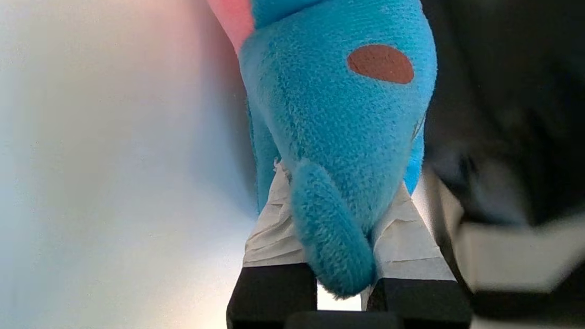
(1) I'd like the distance from the camera to pixel (127, 71). [mm] Leave out the unit.
Solution: 140
(2) Let me know the depth of pixel (186, 145). [mm] Leave out the unit.
Solution: 154
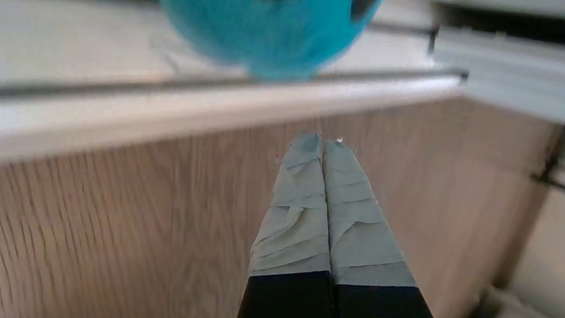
(3) I'd like the distance from the camera to pixel (556, 30). [mm] Leave out the unit.
Solution: 331
(4) Let me know the depth of pixel (155, 277). [mm] Leave out the unit.
Solution: 323
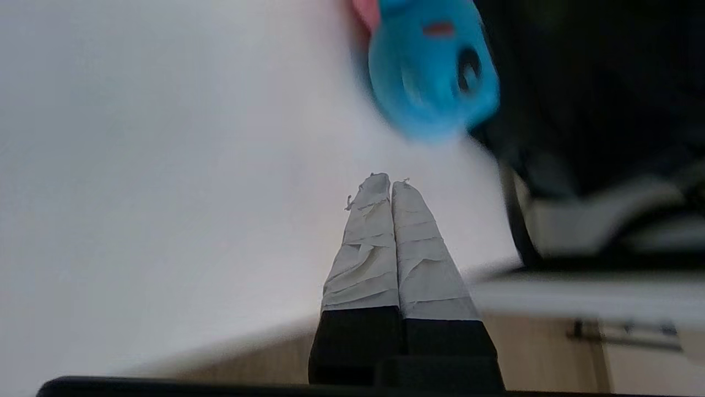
(5) I'd like the distance from the camera to pixel (97, 41). [mm] Leave out the unit.
Solution: 166
(6) Let me know the depth of pixel (456, 215). [mm] Leave out the unit.
Solution: 363
